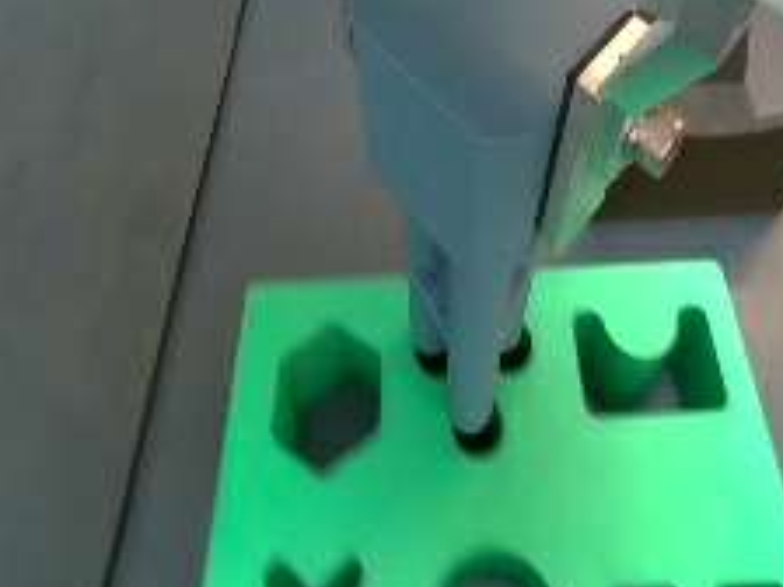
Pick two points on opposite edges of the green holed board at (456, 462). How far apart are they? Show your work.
Physical span ≈ 22.7 cm
Edges: (221, 462), (774, 462)
Span in the image = 774 - 221 = 553 px
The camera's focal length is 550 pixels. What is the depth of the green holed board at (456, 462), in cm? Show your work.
Distance = focal length × physical span / span in the image = 550 × 22.7 / 553 = 22.6 cm
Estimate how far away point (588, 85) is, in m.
0.111
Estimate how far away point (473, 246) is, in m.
0.139
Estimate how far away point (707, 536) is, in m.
0.208
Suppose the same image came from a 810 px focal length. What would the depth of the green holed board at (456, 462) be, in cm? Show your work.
Distance = focal length × physical span / span in the image = 810 × 22.7 / 553 = 33.2 cm
